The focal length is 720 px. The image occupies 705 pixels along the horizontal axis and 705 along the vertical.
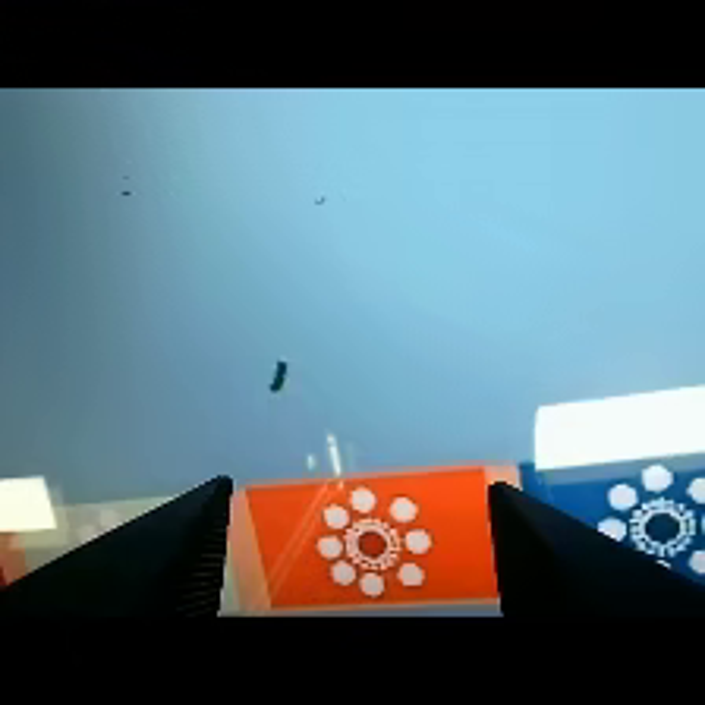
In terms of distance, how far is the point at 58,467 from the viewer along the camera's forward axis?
0.427 m

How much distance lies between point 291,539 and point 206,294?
14.6cm

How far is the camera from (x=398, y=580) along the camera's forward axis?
1.325ft

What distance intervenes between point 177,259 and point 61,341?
0.085m

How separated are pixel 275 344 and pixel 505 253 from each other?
4.84 inches

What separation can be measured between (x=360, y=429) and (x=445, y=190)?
128 millimetres

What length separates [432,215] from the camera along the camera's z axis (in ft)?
1.120

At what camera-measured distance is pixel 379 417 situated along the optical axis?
0.378m

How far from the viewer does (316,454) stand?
392mm

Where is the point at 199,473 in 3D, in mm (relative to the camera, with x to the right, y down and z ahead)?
(-62, 46, 409)

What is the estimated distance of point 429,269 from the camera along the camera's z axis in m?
0.350

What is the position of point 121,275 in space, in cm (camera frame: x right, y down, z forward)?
(-9.9, -6.2, 38.3)

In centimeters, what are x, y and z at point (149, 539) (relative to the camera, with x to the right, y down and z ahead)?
(-2.8, 2.6, 12.6)

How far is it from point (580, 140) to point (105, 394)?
27.4 centimetres

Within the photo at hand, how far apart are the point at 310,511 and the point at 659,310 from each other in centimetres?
20.4

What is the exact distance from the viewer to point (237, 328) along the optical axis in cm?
37.9

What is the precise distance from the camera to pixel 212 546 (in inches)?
6.03

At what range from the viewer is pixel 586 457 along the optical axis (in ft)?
1.188
